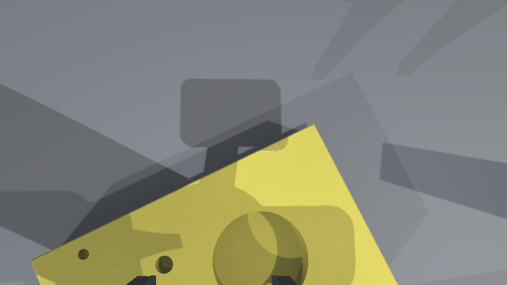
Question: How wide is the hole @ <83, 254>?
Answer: 0.4 centimeters

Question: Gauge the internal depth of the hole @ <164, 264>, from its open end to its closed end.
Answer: 1.3 centimeters

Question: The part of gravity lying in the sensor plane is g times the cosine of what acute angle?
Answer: 80 deg

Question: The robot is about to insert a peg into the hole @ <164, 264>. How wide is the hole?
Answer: 0.7 centimeters

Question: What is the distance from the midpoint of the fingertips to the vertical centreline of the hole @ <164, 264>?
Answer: 2.2 centimeters

